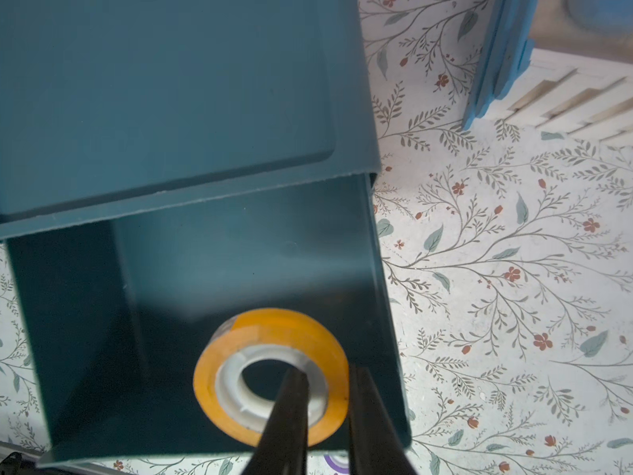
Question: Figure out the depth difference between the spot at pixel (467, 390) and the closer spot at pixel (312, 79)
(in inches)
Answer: 8.1 inches.

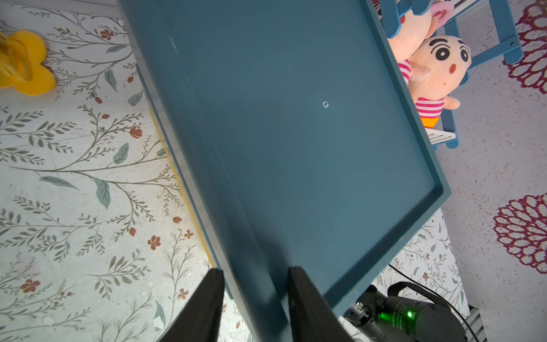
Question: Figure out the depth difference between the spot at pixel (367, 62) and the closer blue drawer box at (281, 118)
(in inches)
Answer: 1.4 inches.

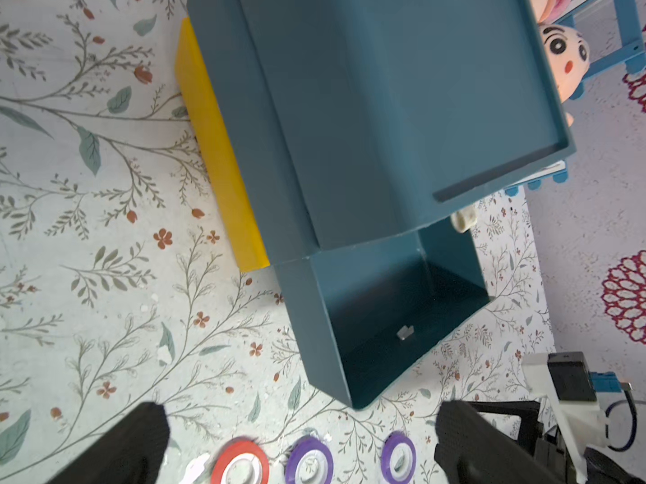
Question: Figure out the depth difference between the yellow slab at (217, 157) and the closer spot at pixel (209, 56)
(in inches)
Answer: 1.4 inches.

